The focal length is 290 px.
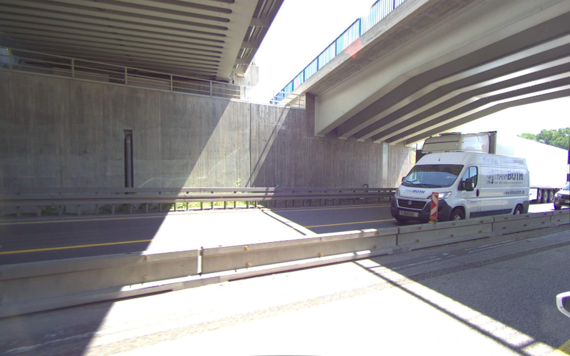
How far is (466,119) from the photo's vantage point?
66.2ft

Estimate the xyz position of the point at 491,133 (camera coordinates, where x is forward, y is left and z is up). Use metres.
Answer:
(15.97, -11.18, 2.44)

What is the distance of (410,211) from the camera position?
924 cm

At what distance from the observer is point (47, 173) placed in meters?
13.2

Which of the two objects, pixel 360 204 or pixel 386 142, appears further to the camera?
pixel 386 142

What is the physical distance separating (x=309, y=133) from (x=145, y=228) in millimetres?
14855

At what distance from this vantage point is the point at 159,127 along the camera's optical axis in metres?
15.6

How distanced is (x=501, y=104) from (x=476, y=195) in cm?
1160

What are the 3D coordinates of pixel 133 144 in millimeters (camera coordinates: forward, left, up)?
(14998, 7894, 1763)

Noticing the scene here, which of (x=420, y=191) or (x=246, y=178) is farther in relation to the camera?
(x=246, y=178)

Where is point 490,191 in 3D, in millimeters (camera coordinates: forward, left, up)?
(9733, -6766, -372)

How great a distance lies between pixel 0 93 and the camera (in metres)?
12.3

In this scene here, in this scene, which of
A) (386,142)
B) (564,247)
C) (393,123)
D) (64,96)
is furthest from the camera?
(386,142)

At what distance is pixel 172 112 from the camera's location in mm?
15890

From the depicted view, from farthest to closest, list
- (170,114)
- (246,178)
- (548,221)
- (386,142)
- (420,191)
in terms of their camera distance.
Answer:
(386,142), (246,178), (170,114), (548,221), (420,191)

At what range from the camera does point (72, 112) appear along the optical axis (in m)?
13.6

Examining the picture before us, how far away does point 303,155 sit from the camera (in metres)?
20.6

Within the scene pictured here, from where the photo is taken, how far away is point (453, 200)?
28.3 feet

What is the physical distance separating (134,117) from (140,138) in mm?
1035

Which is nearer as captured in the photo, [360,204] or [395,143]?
[360,204]

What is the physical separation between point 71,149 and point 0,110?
283 centimetres

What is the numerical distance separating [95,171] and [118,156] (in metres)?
1.22

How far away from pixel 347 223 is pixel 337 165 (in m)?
13.6
